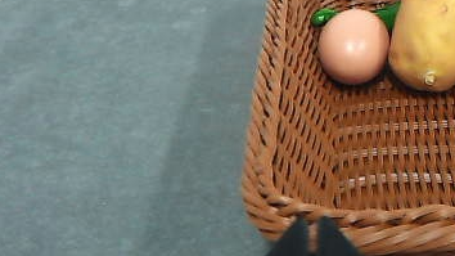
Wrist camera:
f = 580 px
> If someone pokes the right side of the potato from the camera's perspective, does it slide closer or farther with respect to the pink ball?
closer
> Listing them right to left as the camera sees them, which should I name first, the potato or the pink ball?
the potato
